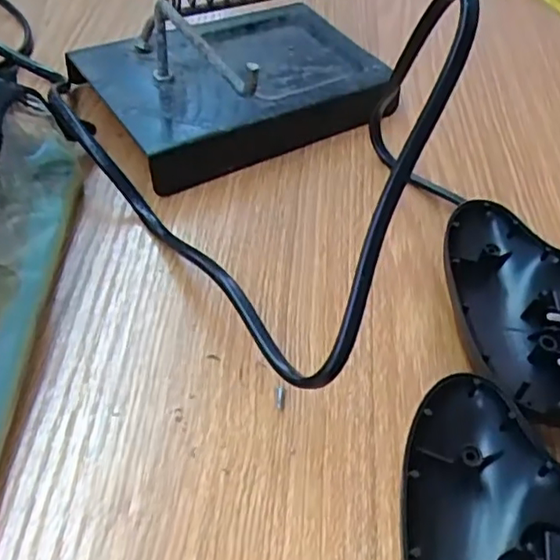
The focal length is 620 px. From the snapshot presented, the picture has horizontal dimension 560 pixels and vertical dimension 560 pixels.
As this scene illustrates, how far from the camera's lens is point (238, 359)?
200 mm

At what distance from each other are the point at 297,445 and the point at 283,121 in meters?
0.137

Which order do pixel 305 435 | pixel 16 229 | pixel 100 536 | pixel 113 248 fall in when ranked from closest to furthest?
pixel 100 536 < pixel 305 435 < pixel 16 229 < pixel 113 248

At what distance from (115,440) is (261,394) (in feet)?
0.144

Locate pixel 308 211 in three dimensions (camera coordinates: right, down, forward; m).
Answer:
(0.011, -0.027, 0.245)

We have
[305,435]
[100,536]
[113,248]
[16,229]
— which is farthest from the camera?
[113,248]

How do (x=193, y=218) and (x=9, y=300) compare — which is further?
(x=193, y=218)

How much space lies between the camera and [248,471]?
17.7cm

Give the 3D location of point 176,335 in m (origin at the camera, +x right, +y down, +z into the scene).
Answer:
(-0.034, 0.018, 0.205)

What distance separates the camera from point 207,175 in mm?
252

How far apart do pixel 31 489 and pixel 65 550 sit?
0.065ft

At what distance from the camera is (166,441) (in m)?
0.182

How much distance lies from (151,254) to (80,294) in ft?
0.095

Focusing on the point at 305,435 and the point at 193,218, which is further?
the point at 193,218

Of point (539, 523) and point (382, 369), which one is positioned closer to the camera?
point (539, 523)

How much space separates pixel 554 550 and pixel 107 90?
22.6cm

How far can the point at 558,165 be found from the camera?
0.919 feet

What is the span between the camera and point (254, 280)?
0.224m

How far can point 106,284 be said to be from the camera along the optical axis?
0.217 meters

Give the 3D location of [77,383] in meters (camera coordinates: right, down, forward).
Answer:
(-0.061, 0.031, 0.192)

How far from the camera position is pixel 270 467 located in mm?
178

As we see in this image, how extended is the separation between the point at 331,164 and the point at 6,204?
0.424 ft

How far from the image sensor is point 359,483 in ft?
0.580
